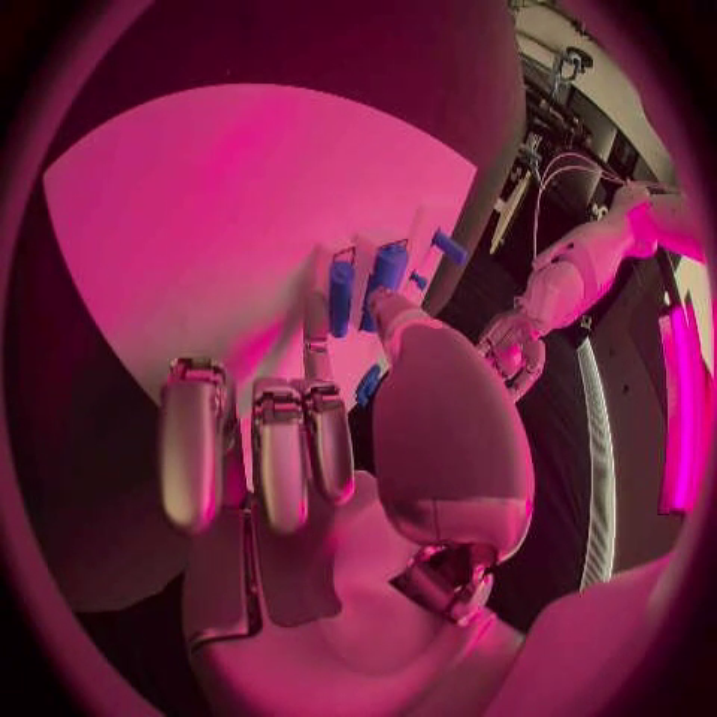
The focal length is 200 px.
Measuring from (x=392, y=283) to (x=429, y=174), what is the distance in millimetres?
96

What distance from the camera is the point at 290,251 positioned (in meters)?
0.10

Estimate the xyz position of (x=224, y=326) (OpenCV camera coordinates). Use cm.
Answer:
(-6.5, -1.3, 8.8)

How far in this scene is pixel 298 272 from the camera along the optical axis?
0.354 feet

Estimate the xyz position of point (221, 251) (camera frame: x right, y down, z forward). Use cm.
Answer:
(-5.5, -3.6, 6.8)

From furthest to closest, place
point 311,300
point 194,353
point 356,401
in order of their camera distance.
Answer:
point 356,401
point 311,300
point 194,353

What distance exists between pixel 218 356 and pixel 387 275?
112 mm

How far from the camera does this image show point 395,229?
0.502 feet

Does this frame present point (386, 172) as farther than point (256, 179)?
Yes

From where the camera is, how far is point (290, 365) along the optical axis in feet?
0.49

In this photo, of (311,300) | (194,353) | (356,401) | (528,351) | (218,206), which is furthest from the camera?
(356,401)

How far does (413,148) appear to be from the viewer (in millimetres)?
110

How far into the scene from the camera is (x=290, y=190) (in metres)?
0.08

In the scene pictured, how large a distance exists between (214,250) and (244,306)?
30 mm

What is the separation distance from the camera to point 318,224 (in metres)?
0.10

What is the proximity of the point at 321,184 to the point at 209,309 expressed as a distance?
2.86 inches

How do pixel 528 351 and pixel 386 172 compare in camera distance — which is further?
pixel 528 351

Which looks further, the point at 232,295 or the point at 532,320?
the point at 532,320

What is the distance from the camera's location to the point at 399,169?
11.5cm

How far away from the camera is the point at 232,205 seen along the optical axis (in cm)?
6.1

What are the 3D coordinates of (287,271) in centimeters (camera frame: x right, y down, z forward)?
(-3.6, -3.8, 10.2)

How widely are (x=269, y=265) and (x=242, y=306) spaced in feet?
0.07

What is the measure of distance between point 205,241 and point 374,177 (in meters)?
0.10
